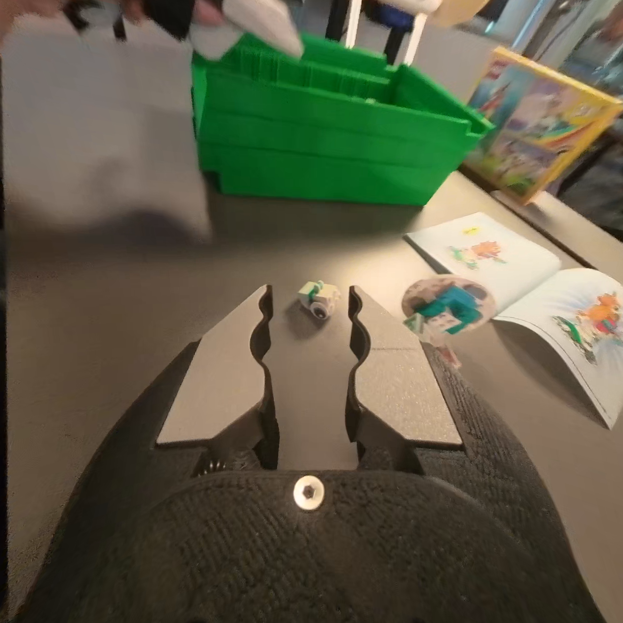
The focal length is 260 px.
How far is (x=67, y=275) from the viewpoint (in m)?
0.181

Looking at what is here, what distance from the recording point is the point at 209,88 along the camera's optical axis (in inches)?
7.48

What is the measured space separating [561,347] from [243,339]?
0.270 metres

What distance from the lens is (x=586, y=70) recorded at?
12.080ft

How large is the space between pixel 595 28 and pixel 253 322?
244.23 inches

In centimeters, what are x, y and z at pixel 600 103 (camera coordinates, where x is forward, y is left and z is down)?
(33.6, -37.1, -26.8)

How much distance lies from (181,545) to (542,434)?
249 millimetres

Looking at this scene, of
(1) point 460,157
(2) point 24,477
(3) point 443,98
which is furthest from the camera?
(3) point 443,98

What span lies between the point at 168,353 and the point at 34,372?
0.215 feet

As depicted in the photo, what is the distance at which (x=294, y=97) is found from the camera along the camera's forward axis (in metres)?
0.207

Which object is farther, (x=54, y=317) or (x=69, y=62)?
(x=69, y=62)

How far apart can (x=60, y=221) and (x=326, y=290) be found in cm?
21.6

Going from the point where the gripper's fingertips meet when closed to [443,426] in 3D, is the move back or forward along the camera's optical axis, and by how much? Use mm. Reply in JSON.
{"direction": "back", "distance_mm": 87}

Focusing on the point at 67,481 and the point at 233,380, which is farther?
the point at 67,481

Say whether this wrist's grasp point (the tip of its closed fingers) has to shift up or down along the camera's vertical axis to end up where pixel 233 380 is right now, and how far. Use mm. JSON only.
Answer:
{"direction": "down", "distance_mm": 34}

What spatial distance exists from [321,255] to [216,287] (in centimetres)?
10.4

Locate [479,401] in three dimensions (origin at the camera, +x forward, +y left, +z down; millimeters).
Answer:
(72, -46, 25)

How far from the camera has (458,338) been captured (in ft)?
0.755

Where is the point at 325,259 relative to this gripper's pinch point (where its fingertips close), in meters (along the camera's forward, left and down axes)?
(0.098, -0.014, -0.037)

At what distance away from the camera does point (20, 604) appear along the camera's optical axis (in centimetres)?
9.9

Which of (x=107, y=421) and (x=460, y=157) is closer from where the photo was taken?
(x=107, y=421)

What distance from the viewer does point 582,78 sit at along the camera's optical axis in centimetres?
375.8

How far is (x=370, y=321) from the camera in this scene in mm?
104

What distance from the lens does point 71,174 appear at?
23.9cm

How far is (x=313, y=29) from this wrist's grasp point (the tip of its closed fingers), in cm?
293.5

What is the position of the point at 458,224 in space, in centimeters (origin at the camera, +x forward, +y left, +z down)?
(34.6, -19.5, -11.5)

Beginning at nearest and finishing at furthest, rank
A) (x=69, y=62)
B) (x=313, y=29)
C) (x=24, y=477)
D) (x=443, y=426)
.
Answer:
(x=443, y=426)
(x=24, y=477)
(x=69, y=62)
(x=313, y=29)
